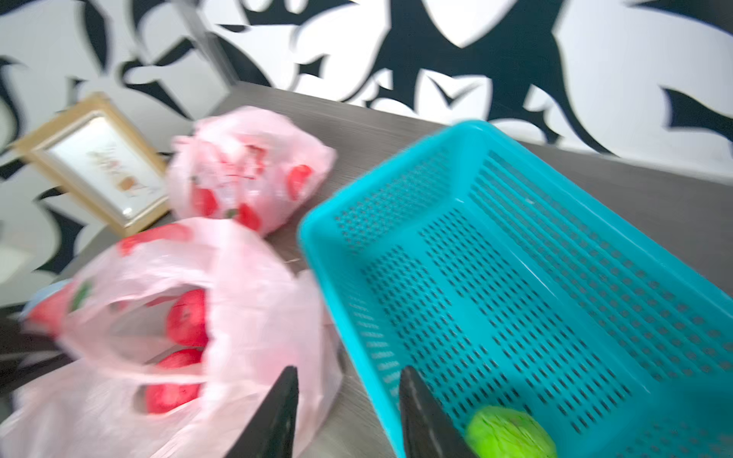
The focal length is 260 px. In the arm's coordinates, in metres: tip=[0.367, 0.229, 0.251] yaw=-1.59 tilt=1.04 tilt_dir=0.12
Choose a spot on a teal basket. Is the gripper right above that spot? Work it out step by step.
Teal basket: at (515, 277)
Spot straight below the gripper: (393, 390)
Gap right in the image ≈ 0.147 m
Gap up in the image ≈ 0.116 m
Image right, in the arm's axes = (cos(yaw), sin(yaw)) = (cos(-1.59), sin(-1.59)) = (-0.019, -1.000)
Image up, in the arm's axes = (-sin(yaw), cos(yaw)) = (1.000, -0.019)
Move = gap right × image right + gap up × image up = 0.147 × (-0.019, -1.000) + 0.116 × (1.000, -0.019) = (0.113, -0.149) m
Goal = tip + move = (0.367, 0.229) + (0.113, -0.149) = (0.480, 0.080) m
Length of the move = √(0.113² + (-0.149)²) = 0.187 m
Lined up (within 0.02 m)? 0.187 ≥ 0.02, so no
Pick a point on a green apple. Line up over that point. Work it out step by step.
Green apple: at (510, 434)
Spot straight below the gripper: (393, 390)
Gap right in the image ≈ 0.089 m
Gap up in the image ≈ -0.027 m
Image right, in the arm's axes = (cos(yaw), sin(yaw)) = (cos(-1.59), sin(-1.59)) = (-0.019, -1.000)
Image up, in the arm's axes = (-sin(yaw), cos(yaw)) = (1.000, -0.019)
Move = gap right × image right + gap up × image up = 0.089 × (-0.019, -1.000) + (-0.027) × (1.000, -0.019) = (-0.029, -0.088) m
Goal = tip + move = (0.367, 0.229) + (-0.029, -0.088) = (0.338, 0.141) m
Length of the move = √((-0.029)² + (-0.088)²) = 0.093 m
Already lined up (within 0.02 m)? 0.093 ≥ 0.02, so no
